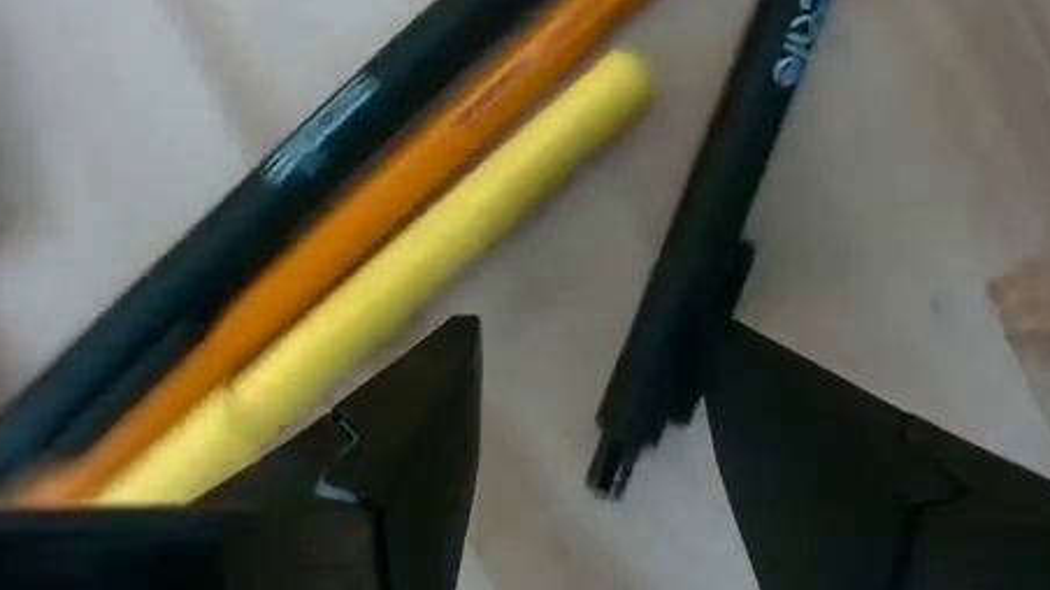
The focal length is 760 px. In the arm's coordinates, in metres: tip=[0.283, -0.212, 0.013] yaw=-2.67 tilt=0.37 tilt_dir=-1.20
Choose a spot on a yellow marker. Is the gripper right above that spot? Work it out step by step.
Yellow marker: at (416, 268)
Going straight down, the gripper lands at: (589, 343)
Gap right in the image ≈ -0.025 m
Gap up in the image ≈ 0.012 m
Image right, in the arm's axes = (cos(yaw), sin(yaw)) = (cos(-2.67), sin(-2.67)) = (-0.891, -0.454)
Image up, in the arm's axes = (-sin(yaw), cos(yaw)) = (0.454, -0.891)
Move = gap right × image right + gap up × image up = -0.025 × (-0.891, -0.454) + 0.012 × (0.454, -0.891) = (0.028, 0.001) m
New position = tip + move = (0.283, -0.212) + (0.028, 0.001) = (0.311, -0.211) m
Length of the move = √(0.028² + 0.001²) = 0.028 m
Lined up (within 0.02 m)? 0.028 ≥ 0.02, so no
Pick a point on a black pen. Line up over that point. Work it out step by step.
Black pen: at (709, 235)
Going straight down, the gripper lands at: (589, 343)
Gap right in the image ≈ 0.018 m
Gap up in the image ≈ 0.017 m
Image right, in the arm's axes = (cos(yaw), sin(yaw)) = (cos(-2.67), sin(-2.67)) = (-0.891, -0.454)
Image up, in the arm's axes = (-sin(yaw), cos(yaw)) = (0.454, -0.891)
Move = gap right × image right + gap up × image up = 0.018 × (-0.891, -0.454) + 0.017 × (0.454, -0.891) = (-0.008, -0.023) m
New position = tip + move = (0.283, -0.212) + (-0.008, -0.023) = (0.275, -0.235) m
Length of the move = √((-0.008)² + (-0.023)²) = 0.024 m
Lined up already (within 0.02 m)? 0.024 ≥ 0.02, so no
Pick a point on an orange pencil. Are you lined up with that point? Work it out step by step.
Orange pencil: at (472, 119)
Going straight down, the gripper lands at: (589, 343)
Gap right in the image ≈ -0.018 m
Gap up in the image ≈ 0.034 m
Image right, in the arm's axes = (cos(yaw), sin(yaw)) = (cos(-2.67), sin(-2.67)) = (-0.891, -0.454)
Image up, in the arm's axes = (-sin(yaw), cos(yaw)) = (0.454, -0.891)
Move = gap right × image right + gap up × image up = -0.018 × (-0.891, -0.454) + 0.034 × (0.454, -0.891) = (0.031, -0.022) m
New position = tip + move = (0.283, -0.212) + (0.031, -0.022) = (0.314, -0.234) m
Length of the move = √(0.031² + (-0.022)²) = 0.038 m
Lined up (within 0.02 m)? 0.038 ≥ 0.02, so no
